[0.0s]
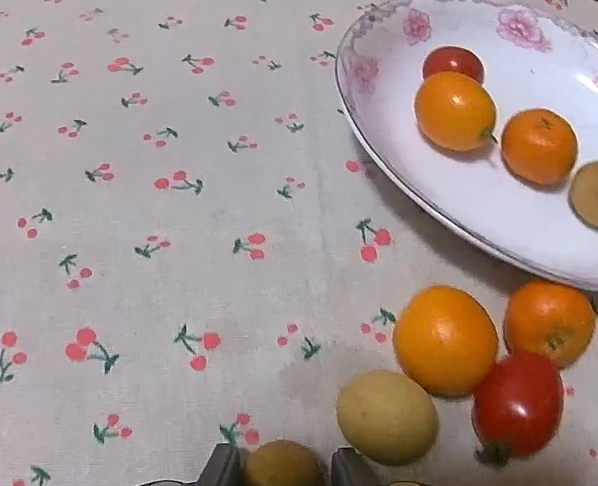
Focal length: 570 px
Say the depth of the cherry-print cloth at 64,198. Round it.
21 cm.
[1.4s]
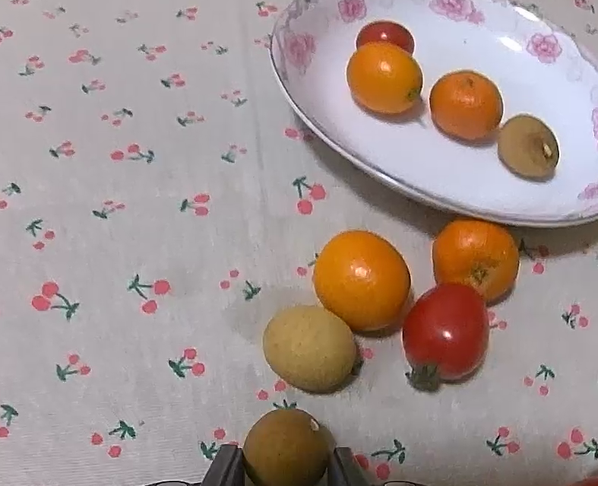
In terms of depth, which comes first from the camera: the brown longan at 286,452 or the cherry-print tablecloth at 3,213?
The brown longan.
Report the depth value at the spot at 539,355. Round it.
21 cm.
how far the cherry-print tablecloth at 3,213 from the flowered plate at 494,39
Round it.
28 cm.
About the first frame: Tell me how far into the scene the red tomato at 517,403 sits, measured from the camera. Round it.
16 cm.
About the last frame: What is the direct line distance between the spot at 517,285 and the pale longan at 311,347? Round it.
10 cm.
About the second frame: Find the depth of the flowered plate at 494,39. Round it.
31 cm.
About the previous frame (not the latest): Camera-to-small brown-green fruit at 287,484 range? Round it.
14 cm.
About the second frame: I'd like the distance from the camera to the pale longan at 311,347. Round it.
18 cm.
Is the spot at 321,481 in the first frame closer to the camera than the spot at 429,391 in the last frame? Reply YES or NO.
YES.
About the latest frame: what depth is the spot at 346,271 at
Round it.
19 cm.
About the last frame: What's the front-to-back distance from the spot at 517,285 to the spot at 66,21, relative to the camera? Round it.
8 cm.
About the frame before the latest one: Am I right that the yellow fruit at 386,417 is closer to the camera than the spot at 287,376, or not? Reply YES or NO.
YES.
